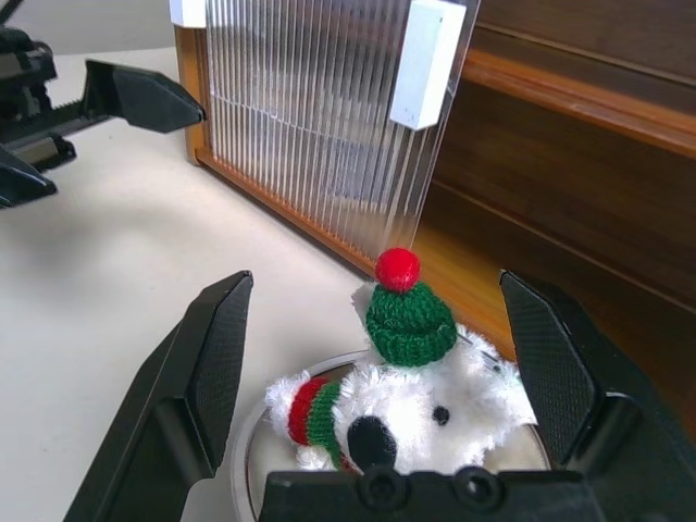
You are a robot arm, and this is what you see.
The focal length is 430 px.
Hey, which is nearer the camera, the spot at pixel (x=661, y=399) or the spot at pixel (x=419, y=333)? Reply in plain English.
=> The spot at pixel (x=661, y=399), I think.
How do the spot at pixel (x=418, y=393) and the spot at pixel (x=360, y=23) compare, which is closer to the camera? Reply in plain English.
=> That would be the spot at pixel (x=418, y=393).
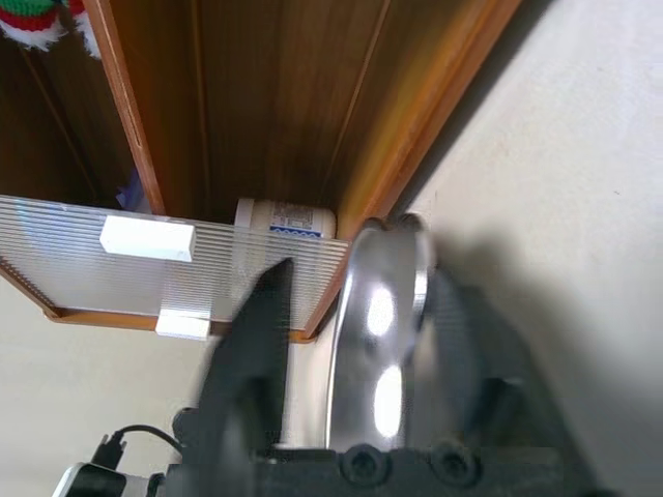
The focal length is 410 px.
Hey, which is nearer the camera, the spot at pixel (x=571, y=164) or the spot at pixel (x=464, y=166)? Reply in plain English.
=> The spot at pixel (x=571, y=164), I think.
How do the spot at pixel (x=499, y=227) and the spot at pixel (x=38, y=167) compare, which is closer to the camera? Reply in plain English.
=> That would be the spot at pixel (x=499, y=227).
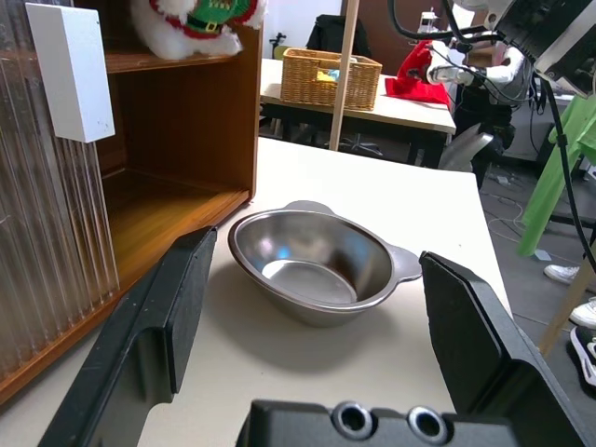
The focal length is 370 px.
Hey, which is nearer the camera, the spot at pixel (x=170, y=47) or the spot at pixel (x=322, y=206)? Reply in plain English.
=> The spot at pixel (x=170, y=47), I think.
How do the spot at pixel (x=232, y=137) and the spot at pixel (x=172, y=291) compare, which is closer to the camera? Reply in plain English.
=> That would be the spot at pixel (x=172, y=291).
